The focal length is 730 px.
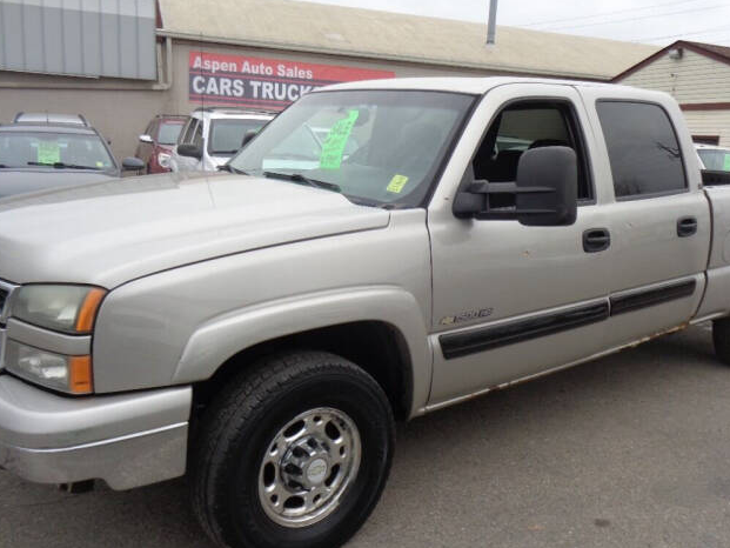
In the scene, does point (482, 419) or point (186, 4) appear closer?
point (482, 419)

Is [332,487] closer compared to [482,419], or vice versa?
[332,487]

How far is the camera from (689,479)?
3667mm

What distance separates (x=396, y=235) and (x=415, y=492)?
1303mm

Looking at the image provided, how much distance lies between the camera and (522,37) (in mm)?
27030

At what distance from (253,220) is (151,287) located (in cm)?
57

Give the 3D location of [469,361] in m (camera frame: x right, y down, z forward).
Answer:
(0.47, 0.40, 3.29)

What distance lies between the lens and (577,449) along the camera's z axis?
3.98 metres

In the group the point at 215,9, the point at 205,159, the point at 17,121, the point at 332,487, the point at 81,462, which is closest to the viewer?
the point at 81,462

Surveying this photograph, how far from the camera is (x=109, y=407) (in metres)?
2.33

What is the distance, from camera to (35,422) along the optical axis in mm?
2266

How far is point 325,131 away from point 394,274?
1.21m

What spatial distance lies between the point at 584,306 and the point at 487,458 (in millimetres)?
952

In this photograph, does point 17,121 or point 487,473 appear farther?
point 17,121

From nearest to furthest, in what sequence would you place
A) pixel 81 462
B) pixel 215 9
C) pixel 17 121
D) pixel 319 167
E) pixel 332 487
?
pixel 81 462
pixel 332 487
pixel 319 167
pixel 17 121
pixel 215 9

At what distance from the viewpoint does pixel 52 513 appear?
10.5 feet

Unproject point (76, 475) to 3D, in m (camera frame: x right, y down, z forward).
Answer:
(-0.90, 0.63, 2.31)

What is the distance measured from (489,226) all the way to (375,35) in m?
20.4

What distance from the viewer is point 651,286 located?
13.5ft

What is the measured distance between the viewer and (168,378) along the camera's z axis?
2411mm

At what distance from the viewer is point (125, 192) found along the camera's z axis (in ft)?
10.9

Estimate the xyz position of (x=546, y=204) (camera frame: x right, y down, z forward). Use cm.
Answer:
(73, -28, 293)

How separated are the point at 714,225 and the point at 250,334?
325cm
